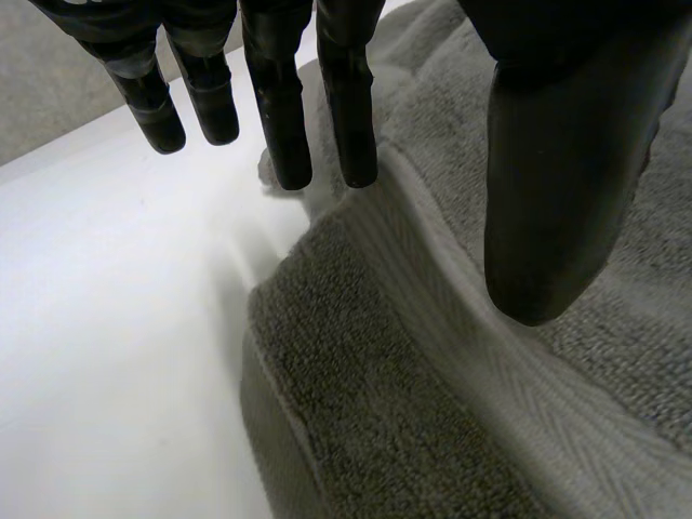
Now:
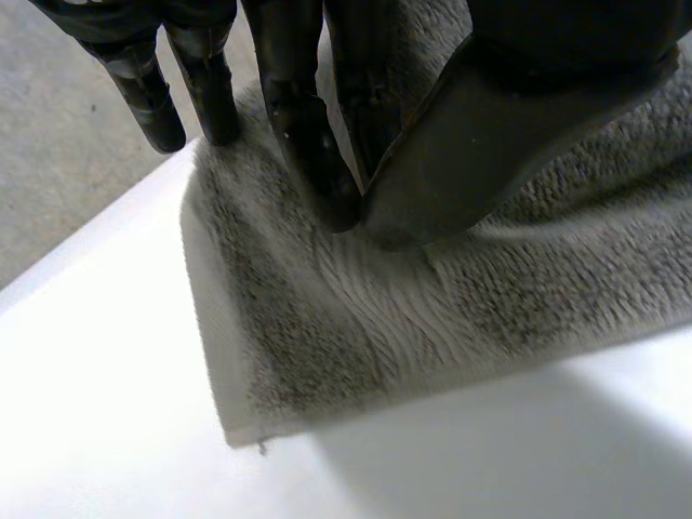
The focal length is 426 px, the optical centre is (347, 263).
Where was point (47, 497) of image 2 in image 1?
[32, 312]
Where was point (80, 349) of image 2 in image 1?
[65, 224]
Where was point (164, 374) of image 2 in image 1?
[132, 245]
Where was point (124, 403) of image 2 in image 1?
[98, 261]
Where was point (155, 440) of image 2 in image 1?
[118, 284]
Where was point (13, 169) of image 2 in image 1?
[16, 62]
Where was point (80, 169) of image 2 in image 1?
[80, 77]
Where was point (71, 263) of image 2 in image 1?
[61, 159]
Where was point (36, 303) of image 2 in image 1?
[25, 186]
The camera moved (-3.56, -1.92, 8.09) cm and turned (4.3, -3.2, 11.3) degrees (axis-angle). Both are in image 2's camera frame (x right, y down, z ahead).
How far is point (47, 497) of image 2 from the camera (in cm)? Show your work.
Match in image 1: (32, 312)
Lens distortion: small
Corrected for the turn = (32, 312) rotated by (-4.3, 3.2, -11.3) degrees = (81, 400)
Shift in y = 400 - 497 = -97 px
Pixels from centre = 400 - 263 = 137 px
Depth = (focal length * move down - pixels from centre * move ahead) / shift = (426 * (-1.92) - 137 * 8.09) / (-97) = (-817.92 - 1108.33) / (-97) = -1926.25 / (-97) = 19.9 cm
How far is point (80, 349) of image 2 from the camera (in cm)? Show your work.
Match in image 1: (65, 224)
Lens distortion: small
Corrected for the turn = (65, 224) rotated by (-4.3, 3.2, -11.3) degrees = (99, 308)
Shift in y = 308 - 349 = -41 px
Pixels from centre = 308 - 263 = 45 px
Depth = (focal length * move down - pixels from centre * move ahead) / shift = (426 * (-1.92) - 45 * 8.09) / (-41) = (-817.92 - 364.05) / (-41) = -1181.97 / (-41) = 28.8 cm
